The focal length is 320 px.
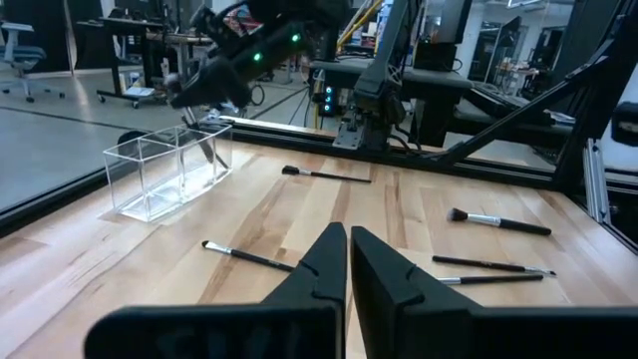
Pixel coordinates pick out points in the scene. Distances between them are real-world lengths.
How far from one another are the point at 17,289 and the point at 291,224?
0.853 ft

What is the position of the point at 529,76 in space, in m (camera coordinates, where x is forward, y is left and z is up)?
(3.341, -2.174, 1.109)

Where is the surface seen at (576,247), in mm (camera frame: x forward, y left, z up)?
(424, -339, -87)

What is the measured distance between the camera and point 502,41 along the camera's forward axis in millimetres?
3390

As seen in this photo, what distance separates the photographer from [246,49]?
1.392ft

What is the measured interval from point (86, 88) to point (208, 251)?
16.114 feet

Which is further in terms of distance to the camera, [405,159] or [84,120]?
[84,120]

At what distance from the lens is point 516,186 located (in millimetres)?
603

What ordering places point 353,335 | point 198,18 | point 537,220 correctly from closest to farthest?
point 353,335, point 198,18, point 537,220

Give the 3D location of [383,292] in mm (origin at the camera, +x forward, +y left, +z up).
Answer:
(68, -13, -23)

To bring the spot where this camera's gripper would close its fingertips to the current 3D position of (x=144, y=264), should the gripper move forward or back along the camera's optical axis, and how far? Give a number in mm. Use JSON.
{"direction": "forward", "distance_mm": 203}

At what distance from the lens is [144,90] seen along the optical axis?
3711 millimetres

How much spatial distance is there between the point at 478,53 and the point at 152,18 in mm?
3603

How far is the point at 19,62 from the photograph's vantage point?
3.44m

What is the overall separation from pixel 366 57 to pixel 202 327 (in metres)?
1.15

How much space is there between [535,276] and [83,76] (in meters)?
5.15

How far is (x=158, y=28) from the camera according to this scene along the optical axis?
3.58 meters

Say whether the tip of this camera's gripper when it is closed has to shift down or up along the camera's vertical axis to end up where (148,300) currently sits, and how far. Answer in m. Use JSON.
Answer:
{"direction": "down", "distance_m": 0.082}

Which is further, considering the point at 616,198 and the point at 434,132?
the point at 434,132

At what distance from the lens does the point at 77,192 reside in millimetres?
408

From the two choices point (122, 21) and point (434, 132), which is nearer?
point (434, 132)

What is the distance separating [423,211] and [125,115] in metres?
3.89

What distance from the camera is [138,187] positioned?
445mm

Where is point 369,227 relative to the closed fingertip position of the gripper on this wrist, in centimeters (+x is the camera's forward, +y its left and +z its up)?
(30.8, -5.1, -4.0)

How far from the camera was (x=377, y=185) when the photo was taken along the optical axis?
0.54 m

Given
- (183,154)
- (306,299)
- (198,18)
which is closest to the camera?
(306,299)

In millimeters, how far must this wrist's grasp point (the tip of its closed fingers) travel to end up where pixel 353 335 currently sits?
188
